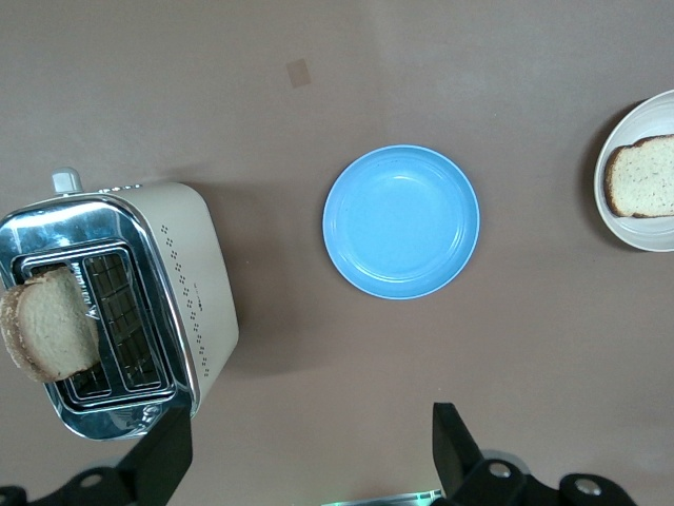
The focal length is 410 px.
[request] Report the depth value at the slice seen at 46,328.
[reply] From the lens, the slice seen at 46,328 is about 36.5 cm away.
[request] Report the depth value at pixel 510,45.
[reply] From the lens, pixel 510,45 is about 49.0 cm away.
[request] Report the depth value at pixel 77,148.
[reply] From the lens, pixel 77,148 is about 52.7 cm away.
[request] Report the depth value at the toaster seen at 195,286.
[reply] From the lens, the toaster seen at 195,286 is about 44.0 cm away.
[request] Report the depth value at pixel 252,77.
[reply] From the lens, pixel 252,77 is about 50.3 cm away.
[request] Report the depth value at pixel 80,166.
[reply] From the lens, pixel 80,166 is about 53.2 cm away.
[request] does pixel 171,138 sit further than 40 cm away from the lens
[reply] Yes
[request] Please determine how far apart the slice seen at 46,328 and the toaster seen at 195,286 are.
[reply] The estimated distance from the toaster seen at 195,286 to the slice seen at 46,328 is 13.6 cm.
